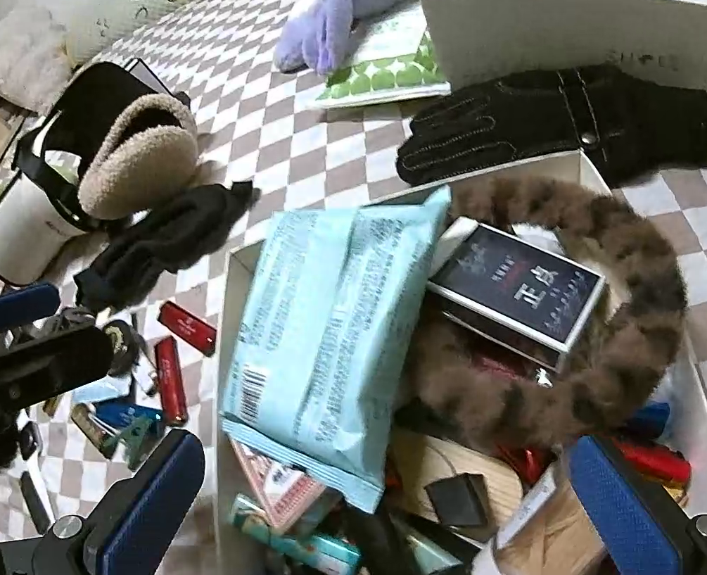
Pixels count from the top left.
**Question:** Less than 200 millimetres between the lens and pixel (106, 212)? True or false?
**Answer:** false

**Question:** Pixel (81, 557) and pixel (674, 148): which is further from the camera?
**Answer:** pixel (674, 148)

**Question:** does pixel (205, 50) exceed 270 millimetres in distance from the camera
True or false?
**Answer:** true

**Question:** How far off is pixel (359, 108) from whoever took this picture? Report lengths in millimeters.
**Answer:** roughly 401 millimetres

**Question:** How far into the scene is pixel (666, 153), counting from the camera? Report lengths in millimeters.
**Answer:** roughly 257 millimetres

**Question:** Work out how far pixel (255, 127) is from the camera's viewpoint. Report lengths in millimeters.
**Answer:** roughly 447 millimetres

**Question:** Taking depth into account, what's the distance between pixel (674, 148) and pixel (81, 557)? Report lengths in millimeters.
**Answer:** roughly 391 millimetres

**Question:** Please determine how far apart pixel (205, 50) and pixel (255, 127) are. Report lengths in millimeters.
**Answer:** roughly 348 millimetres

